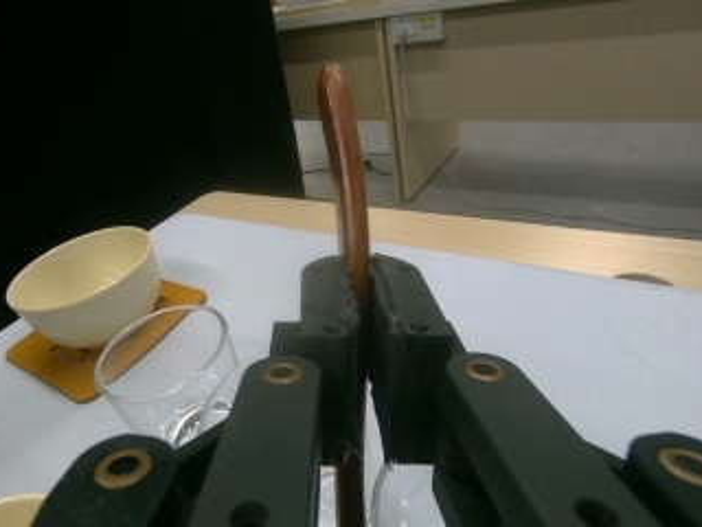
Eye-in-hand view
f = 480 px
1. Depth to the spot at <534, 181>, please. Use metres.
1.947 metres
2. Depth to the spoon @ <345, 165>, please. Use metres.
0.085 metres
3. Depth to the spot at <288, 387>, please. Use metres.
0.063 metres
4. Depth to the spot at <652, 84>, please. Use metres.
1.362 metres
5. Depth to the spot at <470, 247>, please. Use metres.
0.468 metres
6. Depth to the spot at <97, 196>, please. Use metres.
1.009 metres
